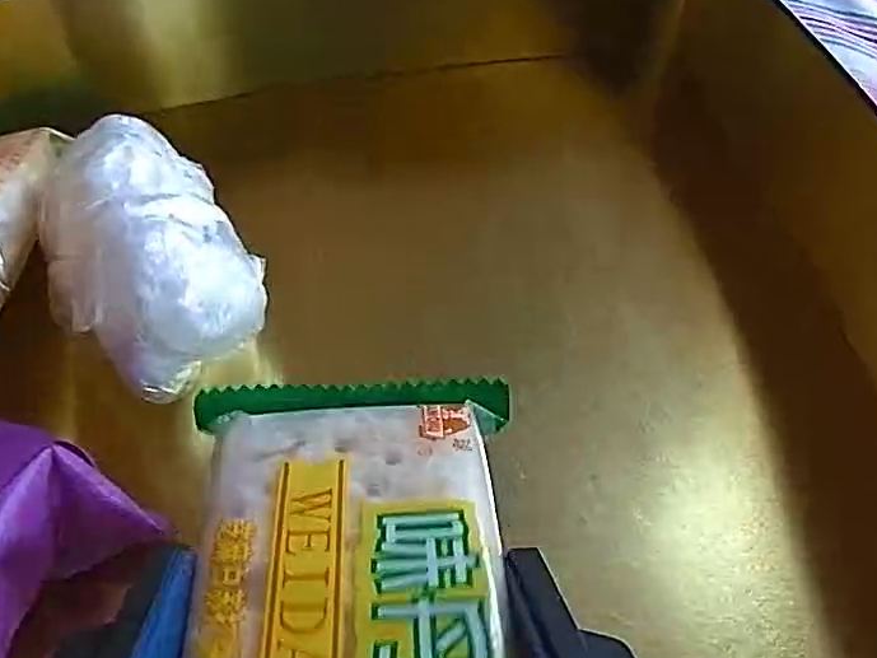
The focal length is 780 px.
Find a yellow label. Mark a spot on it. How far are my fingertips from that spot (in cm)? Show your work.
Where the fingertips would meet: at (337, 559), depth ~ 13.1 cm
Yellow label: at (306, 556), depth ~ 11.2 cm
Ahead = object depth - fingertip depth = 11.2 - 13.1 = -1.9 cm
Right of the fingertips ~ -0.5 cm
Down from the fingertips ~ -0.5 cm
Total distance = sqrt(ahead**2 + right**2 + down**2) = sqrt((-1.9)**2 + (-0.5)**2 + (-0.5)**2) = 2.0 cm
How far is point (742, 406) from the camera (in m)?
0.162
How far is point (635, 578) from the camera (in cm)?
14.4
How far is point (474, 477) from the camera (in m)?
0.119
